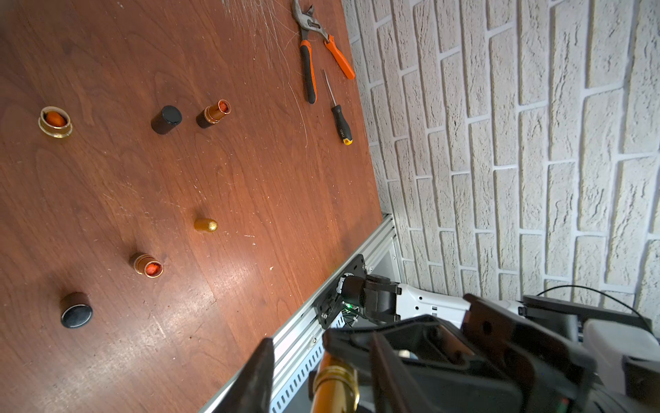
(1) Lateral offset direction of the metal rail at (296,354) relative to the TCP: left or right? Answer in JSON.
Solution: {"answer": "left"}
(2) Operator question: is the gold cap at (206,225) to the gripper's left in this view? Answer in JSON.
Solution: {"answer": true}
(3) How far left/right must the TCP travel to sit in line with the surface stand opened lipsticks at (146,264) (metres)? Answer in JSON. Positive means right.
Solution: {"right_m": -0.188}
